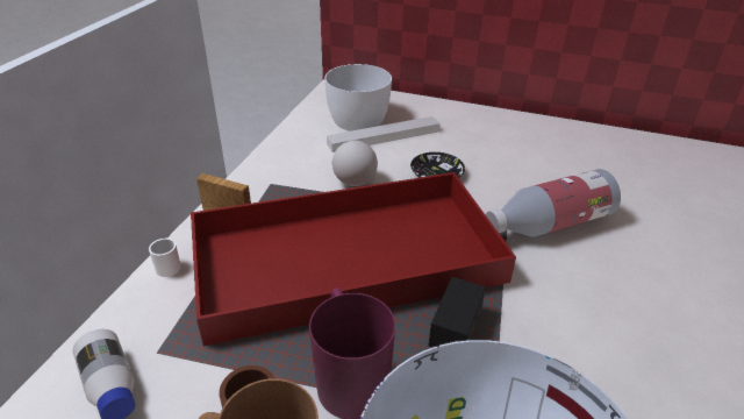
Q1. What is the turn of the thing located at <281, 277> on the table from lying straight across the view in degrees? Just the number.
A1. 16

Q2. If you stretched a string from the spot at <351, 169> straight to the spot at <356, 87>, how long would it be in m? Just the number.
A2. 0.280

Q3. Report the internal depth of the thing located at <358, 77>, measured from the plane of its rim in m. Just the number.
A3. 0.077

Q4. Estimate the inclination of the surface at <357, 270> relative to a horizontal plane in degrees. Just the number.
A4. 0

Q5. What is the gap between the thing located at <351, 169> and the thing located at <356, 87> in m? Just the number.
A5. 0.109

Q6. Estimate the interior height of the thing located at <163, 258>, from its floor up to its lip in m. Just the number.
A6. 0.028

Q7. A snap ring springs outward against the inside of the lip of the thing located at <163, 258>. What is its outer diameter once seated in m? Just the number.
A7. 0.027

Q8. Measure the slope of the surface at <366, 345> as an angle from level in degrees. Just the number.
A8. 88

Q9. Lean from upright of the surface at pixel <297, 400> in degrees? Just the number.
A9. 2

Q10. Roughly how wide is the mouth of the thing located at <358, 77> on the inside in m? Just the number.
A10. 0.110

